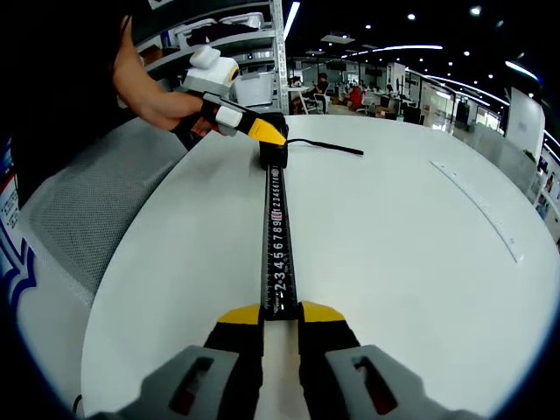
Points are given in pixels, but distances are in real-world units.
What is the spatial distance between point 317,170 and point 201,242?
0.652ft

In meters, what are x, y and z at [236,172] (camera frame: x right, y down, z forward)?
(-0.078, -0.072, 0.294)

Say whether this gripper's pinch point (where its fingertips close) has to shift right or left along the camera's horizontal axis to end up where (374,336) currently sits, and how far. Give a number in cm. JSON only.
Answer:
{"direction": "right", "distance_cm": 6.2}

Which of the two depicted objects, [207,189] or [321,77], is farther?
[321,77]

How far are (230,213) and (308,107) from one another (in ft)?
14.681

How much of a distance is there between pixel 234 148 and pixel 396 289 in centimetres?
40.1

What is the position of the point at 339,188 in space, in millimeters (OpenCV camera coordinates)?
(74, -38, 241)

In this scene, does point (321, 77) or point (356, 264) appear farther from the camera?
point (321, 77)

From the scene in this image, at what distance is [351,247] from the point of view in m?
0.167

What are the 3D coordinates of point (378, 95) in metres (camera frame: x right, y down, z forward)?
(2.508, -3.211, 3.689)

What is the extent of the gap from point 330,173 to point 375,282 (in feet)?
0.598

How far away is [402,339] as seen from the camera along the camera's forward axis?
94 millimetres

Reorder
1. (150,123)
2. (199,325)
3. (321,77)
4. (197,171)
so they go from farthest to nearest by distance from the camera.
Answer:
(321,77) → (197,171) → (150,123) → (199,325)

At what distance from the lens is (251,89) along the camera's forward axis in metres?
1.074

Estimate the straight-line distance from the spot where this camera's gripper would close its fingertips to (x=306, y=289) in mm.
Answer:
20

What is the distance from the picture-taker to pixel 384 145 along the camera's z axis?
0.372 meters

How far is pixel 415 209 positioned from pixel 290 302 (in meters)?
0.198

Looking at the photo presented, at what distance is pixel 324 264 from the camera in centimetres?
15.6

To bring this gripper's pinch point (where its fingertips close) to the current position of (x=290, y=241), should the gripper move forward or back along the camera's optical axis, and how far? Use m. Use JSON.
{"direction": "forward", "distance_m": 0.040}

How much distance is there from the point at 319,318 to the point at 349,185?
0.659 feet

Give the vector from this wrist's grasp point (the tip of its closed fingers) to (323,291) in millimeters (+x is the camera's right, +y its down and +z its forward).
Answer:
(27, -2, 11)

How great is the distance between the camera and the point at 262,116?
24.3 centimetres

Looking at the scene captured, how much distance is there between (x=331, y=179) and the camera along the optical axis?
25.9 cm

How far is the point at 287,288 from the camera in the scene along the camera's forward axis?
0.127m

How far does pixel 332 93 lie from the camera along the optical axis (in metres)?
4.597

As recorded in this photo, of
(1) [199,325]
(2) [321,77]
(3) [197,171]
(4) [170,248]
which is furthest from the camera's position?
(2) [321,77]

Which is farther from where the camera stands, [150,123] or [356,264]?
[150,123]
